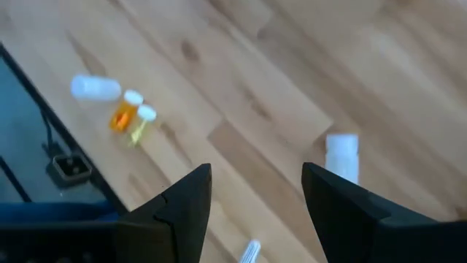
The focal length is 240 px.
How broad is the white bottle at pixel (96,88)? Use a full sentence. Answer: The white bottle at pixel (96,88) is approximately 1.3 in in width.
Using depth, how far is the small yellow vial at pixel (124,115) from the white bottle at pixel (96,88)? Use a full sentence. Answer: The distance of the small yellow vial at pixel (124,115) from the white bottle at pixel (96,88) is about 2.1 in.
From end to end, how long is the small yellow vial at pixel (124,115)? Use a full sentence. Answer: A ruler laid along the small yellow vial at pixel (124,115) would read about 2.8 in.
Tell me how far into the scene the small yellow vial at pixel (124,115) sits, measured from the camera. Use a full sentence. Answer: The small yellow vial at pixel (124,115) sits 14.1 in from the camera.
